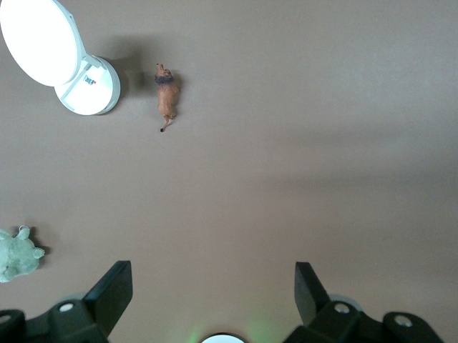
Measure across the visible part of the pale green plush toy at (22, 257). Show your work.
True size ≈ 11.1 cm
Edge pixels: (22, 226), (22, 275)
Size in pixels = 275 − 226 = 49 px
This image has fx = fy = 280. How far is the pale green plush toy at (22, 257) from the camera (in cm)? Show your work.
Distance = focal length × true size ÷ size in pixels = 280 × 11.1 ÷ 49 = 63.4 cm
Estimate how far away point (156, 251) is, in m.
0.654
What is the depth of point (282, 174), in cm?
60.5
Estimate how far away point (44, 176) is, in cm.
61.5
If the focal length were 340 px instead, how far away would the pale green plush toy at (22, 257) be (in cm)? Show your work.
Distance = focal length × true size ÷ size in pixels = 340 × 11.1 ÷ 49 = 77.0 cm
